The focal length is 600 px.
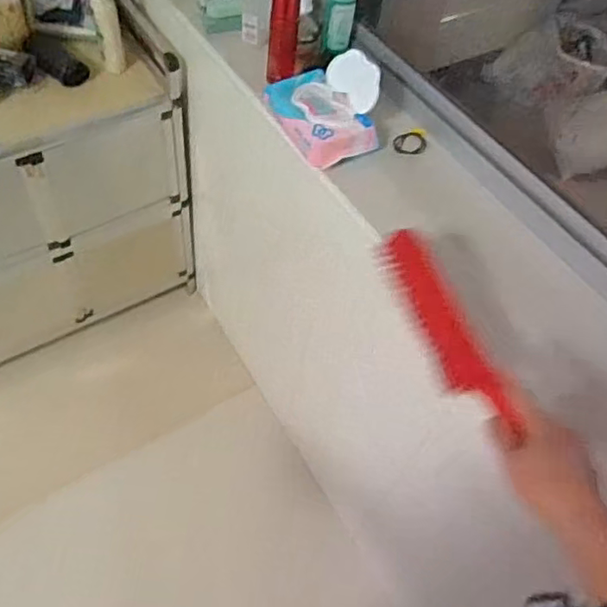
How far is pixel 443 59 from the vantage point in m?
2.169

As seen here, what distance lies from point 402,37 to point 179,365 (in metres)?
1.422

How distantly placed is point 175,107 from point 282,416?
2.548 feet

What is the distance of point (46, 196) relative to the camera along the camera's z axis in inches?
49.20

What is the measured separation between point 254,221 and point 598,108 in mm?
1628

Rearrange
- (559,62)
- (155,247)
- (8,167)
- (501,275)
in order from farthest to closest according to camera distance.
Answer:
(559,62) > (155,247) > (8,167) > (501,275)

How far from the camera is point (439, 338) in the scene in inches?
25.27

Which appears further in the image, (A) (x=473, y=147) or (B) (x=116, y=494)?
(B) (x=116, y=494)

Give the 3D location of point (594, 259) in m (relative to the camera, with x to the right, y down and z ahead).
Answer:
(0.377, -0.059, 0.785)

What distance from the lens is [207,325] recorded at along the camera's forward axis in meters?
1.685

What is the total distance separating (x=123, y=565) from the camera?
4.419 feet

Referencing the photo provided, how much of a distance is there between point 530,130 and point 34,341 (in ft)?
6.569

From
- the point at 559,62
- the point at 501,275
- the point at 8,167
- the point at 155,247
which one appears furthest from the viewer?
the point at 559,62

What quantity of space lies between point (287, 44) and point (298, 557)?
3.477 feet

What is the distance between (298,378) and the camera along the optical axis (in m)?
1.412

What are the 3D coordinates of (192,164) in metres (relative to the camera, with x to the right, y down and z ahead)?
(-0.262, -0.328, 1.381)

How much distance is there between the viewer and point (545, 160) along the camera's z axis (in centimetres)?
238.2

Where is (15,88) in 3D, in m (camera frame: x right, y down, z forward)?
(-0.558, -0.416, 1.114)

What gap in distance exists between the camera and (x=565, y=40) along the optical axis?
90.39 inches

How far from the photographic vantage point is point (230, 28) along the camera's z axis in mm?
1026

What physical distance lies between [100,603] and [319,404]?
1.982 ft
